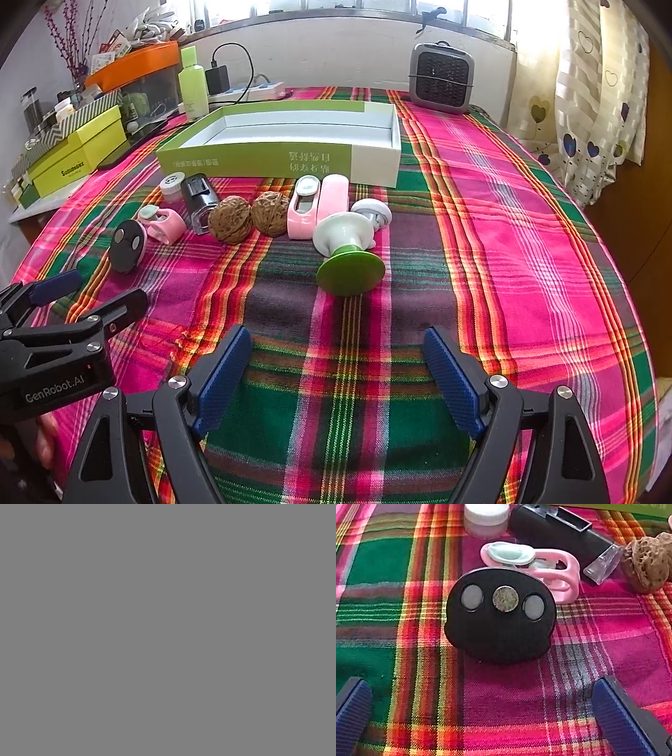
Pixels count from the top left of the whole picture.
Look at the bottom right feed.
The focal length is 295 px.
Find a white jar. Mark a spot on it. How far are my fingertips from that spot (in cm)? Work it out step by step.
Where the fingertips would meet: pixel (482, 676), depth ≈ 13.1 cm
White jar: pixel (486, 514), depth ≈ 16.4 cm
Forward = object depth − fingertip depth = 16.4 − 13.1 = 3.3 cm
Right of the fingertips ≈ 0.3 cm
Down from the fingertips ≈ -8.4 cm
Straight-line distance = √(forward² + right² + down²) = √(3.3² + 0.3² + (-8.4)²) = 9.0 cm
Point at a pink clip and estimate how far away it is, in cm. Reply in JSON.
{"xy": [538, 566], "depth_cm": 13.9}
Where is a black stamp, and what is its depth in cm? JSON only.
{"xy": [562, 531], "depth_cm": 15.3}
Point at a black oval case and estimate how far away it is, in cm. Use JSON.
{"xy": [501, 622], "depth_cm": 11.7}
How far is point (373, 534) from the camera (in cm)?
18.2
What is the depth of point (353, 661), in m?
0.124
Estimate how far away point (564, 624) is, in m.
0.137
